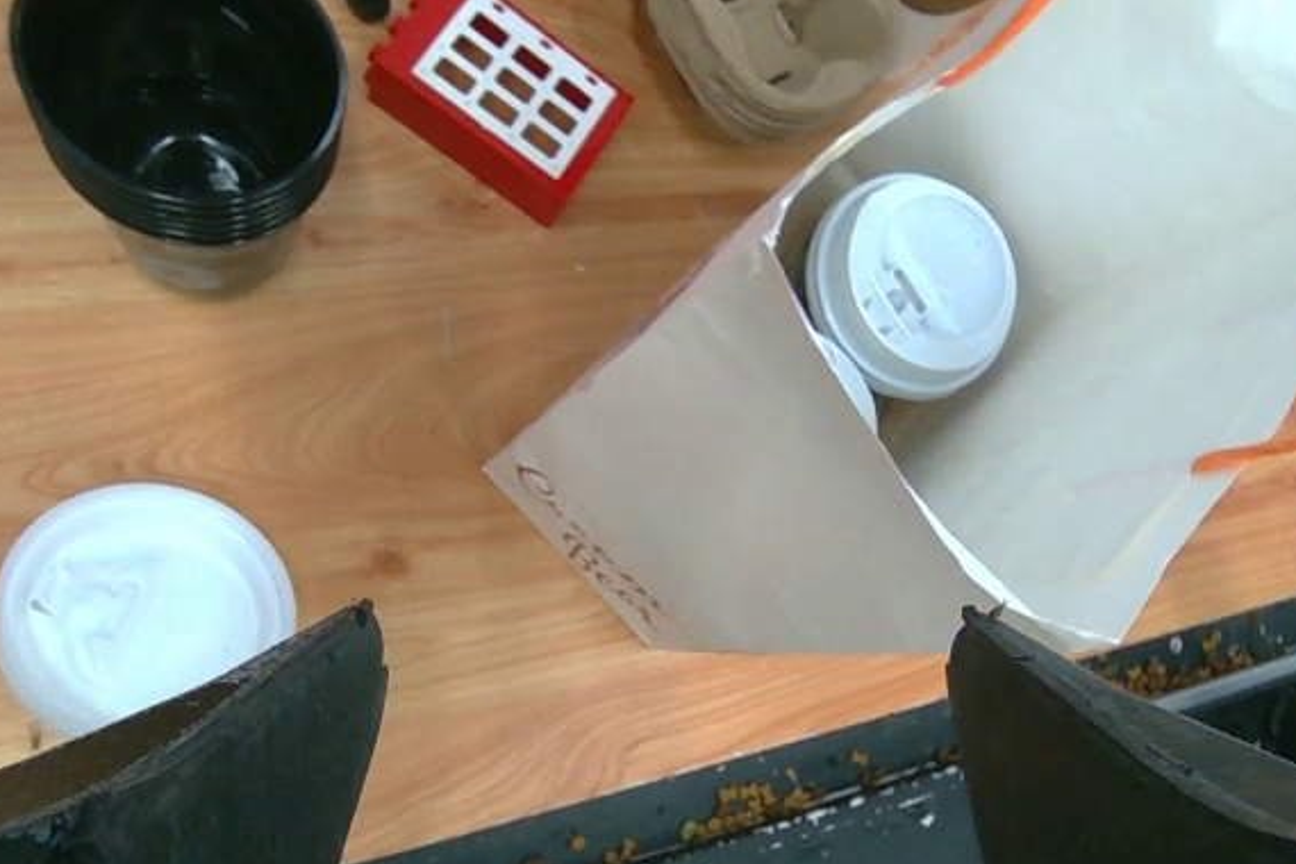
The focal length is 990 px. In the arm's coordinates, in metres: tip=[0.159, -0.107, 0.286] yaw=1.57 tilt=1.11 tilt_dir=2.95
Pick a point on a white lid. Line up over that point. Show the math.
White lid: at (144, 599)
Where the gripper would land: (415, 670)
Gap right in the picture ≈ -0.098 m
Gap up in the picture ≈ 0.021 m
Picture right, in the arm's axes = (cos(yaw), sin(yaw)) = (cos(1.57), sin(1.57)) = (0.001, 1.000)
Picture up, in the arm's axes = (-sin(yaw), cos(yaw)) = (-1.000, 0.001)
Move = gap right · picture right + gap up · picture up = -0.098 · (0.001, 1.000) + 0.021 · (-1.000, 0.001) = (-0.021, -0.098) m
Goal = tip + move = (0.159, -0.107) + (-0.021, -0.098) = (0.138, -0.205) m
Distance to move = √((-0.021)² + (-0.098)²) = 0.100 m
Already lined up (within 0.02 m)? 0.100 ≥ 0.02, so no
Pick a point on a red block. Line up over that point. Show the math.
Red block: at (485, 87)
Where the gripper would land: (415, 670)
Gap right in the picture ≈ 0.009 m
Gap up in the picture ≈ 0.243 m
Picture right, in the arm's axes = (cos(yaw), sin(yaw)) = (cos(1.57), sin(1.57)) = (0.001, 1.000)
Picture up, in the arm's axes = (-sin(yaw), cos(yaw)) = (-1.000, 0.001)
Move = gap right · picture right + gap up · picture up = 0.009 · (0.001, 1.000) + 0.243 · (-1.000, 0.001) = (-0.243, 0.009) m
Goal = tip + move = (0.159, -0.107) + (-0.243, 0.009) = (-0.084, -0.098) m
Distance to move = √((-0.243)² + 0.009²) = 0.243 m
Already lined up (within 0.02 m)? 0.243 ≥ 0.02, so no
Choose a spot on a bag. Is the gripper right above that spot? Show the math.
Bag: at (1190, 114)
Where the gripper would land: (415, 670)
Gap right in the picture ≈ 0.209 m
Gap up in the picture ≈ 0.180 m
Picture right, in the arm's axes = (cos(yaw), sin(yaw)) = (cos(1.57), sin(1.57)) = (0.001, 1.000)
Picture up, in the arm's axes = (-sin(yaw), cos(yaw)) = (-1.000, 0.001)
Move = gap right · picture right + gap up · picture up = 0.209 · (0.001, 1.000) + 0.180 · (-1.000, 0.001) = (-0.180, 0.209) m
Goal = tip + move = (0.159, -0.107) + (-0.180, 0.209) = (-0.021, 0.102) m
Distance to move = √((-0.180)² + 0.209²) = 0.276 m
Lined up (within 0.02 m)? 0.276 ≥ 0.02, so no
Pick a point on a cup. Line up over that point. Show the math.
Cup: at (178, 53)
Where the gripper would land: (415, 670)
Gap right in the picture ≈ -0.102 m
Gap up in the picture ≈ 0.201 m
Picture right, in the arm's axes = (cos(yaw), sin(yaw)) = (cos(1.57), sin(1.57)) = (0.001, 1.000)
Picture up, in the arm's axes = (-sin(yaw), cos(yaw)) = (-1.000, 0.001)
Move = gap right · picture right + gap up · picture up = -0.102 · (0.001, 1.000) + 0.201 · (-1.000, 0.001) = (-0.201, -0.102) m
Goal = tip + move = (0.159, -0.107) + (-0.201, -0.102) = (-0.042, -0.209) m
Distance to move = √((-0.201)² + (-0.102)²) = 0.225 m
Already lined up (within 0.02 m)? 0.225 ≥ 0.02, so no
